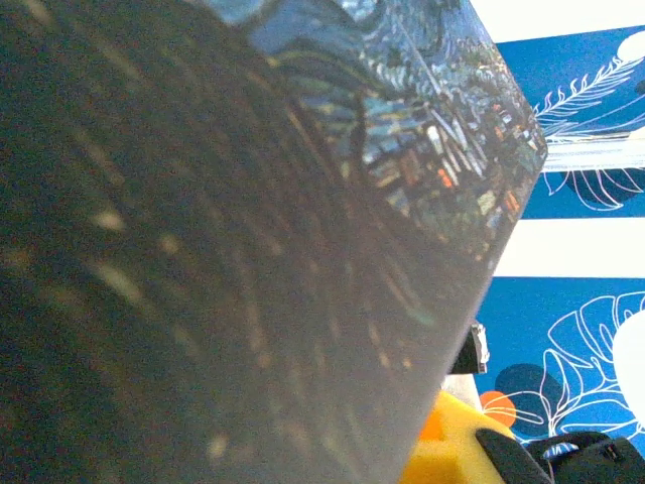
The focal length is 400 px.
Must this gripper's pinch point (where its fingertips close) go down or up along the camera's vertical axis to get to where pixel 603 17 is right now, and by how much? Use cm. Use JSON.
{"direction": "up", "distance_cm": 32.0}

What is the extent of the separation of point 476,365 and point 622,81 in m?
0.632

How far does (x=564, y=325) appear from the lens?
26.18 inches

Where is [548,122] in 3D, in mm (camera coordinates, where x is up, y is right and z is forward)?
(209, 396, 689)

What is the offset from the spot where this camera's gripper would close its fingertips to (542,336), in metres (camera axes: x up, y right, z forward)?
(-0.126, 0.370, 0.572)

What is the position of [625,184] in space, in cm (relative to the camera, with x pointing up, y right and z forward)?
(10.6, 55.6, 72.2)

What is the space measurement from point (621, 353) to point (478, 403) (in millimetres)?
607

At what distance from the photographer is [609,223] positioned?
2.317 feet

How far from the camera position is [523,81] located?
0.609 meters

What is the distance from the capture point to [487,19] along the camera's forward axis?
51.3 cm

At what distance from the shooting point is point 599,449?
0.212 metres

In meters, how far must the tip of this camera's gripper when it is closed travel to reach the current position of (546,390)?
0.684

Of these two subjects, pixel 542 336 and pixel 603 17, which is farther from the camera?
pixel 542 336

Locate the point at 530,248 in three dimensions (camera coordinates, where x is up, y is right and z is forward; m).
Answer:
(-0.013, 0.380, 0.721)

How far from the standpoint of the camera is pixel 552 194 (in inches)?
29.36

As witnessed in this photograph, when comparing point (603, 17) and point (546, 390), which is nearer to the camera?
point (603, 17)

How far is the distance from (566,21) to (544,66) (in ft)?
0.241

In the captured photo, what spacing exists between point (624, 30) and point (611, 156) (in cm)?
27.6

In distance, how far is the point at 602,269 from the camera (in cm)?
68.3

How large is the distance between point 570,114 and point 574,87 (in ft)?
0.219

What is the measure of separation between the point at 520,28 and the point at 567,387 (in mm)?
546

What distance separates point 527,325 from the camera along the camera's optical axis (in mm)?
677

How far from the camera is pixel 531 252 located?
2.357ft
